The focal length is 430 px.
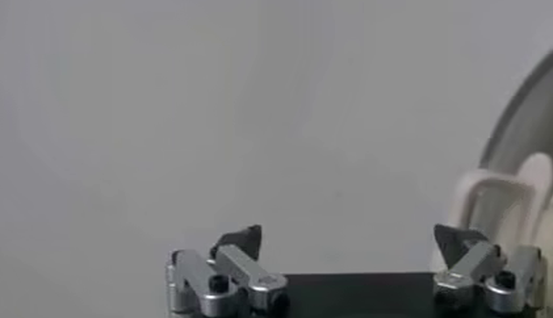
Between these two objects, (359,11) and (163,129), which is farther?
(163,129)

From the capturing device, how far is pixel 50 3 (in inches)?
22.69

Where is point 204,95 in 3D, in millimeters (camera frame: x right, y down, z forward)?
(-93, -84, 577)

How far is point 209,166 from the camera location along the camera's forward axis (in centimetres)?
59.2

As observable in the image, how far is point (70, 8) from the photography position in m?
0.575

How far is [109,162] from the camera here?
1.977 feet

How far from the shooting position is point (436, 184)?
566mm

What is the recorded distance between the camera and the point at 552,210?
1.007ft

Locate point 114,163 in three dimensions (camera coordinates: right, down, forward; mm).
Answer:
(-212, 5, 602)

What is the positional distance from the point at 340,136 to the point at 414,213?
0.146 metres

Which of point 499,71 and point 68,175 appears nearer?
point 499,71

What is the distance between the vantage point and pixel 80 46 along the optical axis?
0.581 m

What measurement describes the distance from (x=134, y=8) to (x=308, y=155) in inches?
11.59

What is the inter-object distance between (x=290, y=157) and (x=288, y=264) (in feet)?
0.488

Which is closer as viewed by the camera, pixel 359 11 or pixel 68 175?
pixel 359 11

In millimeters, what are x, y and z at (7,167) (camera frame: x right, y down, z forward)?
(-355, 10, 615)

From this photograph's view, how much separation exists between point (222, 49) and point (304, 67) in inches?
4.28

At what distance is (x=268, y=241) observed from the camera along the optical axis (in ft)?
1.969

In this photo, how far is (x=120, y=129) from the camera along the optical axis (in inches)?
23.41

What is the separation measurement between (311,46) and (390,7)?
0.377 ft

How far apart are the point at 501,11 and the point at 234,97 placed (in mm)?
370
